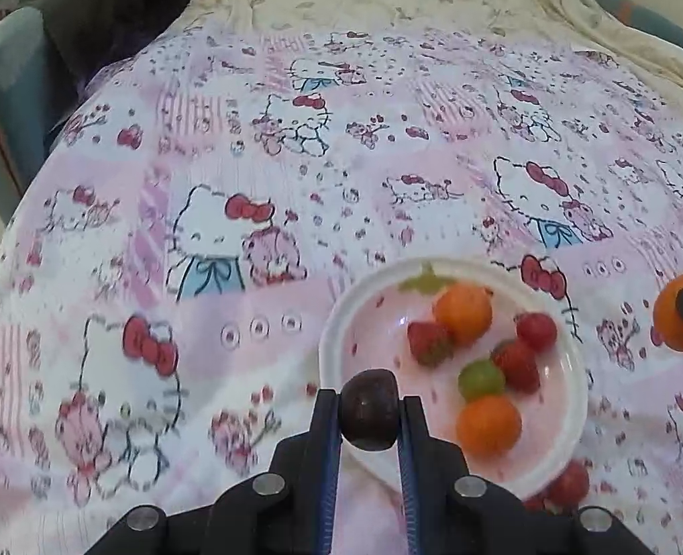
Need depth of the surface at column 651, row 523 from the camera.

The camera is 197 millimetres from the surface at column 651, row 523.

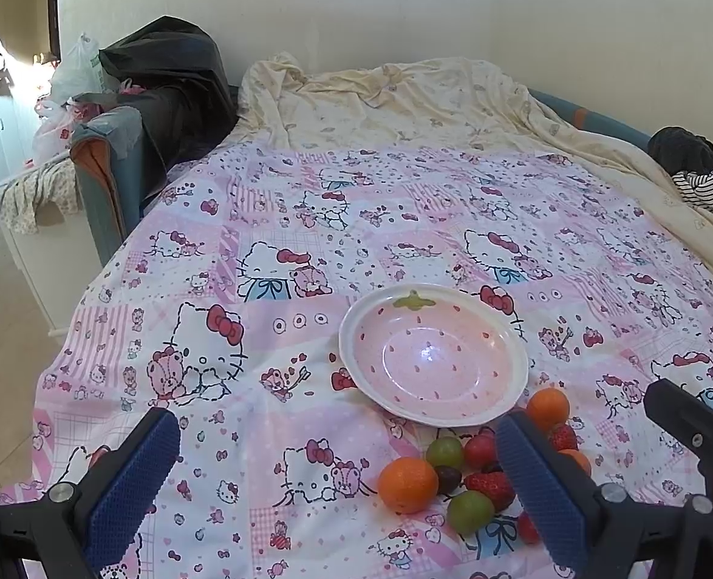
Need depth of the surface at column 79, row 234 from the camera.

The camera is 662 millimetres from the surface at column 79, row 234.

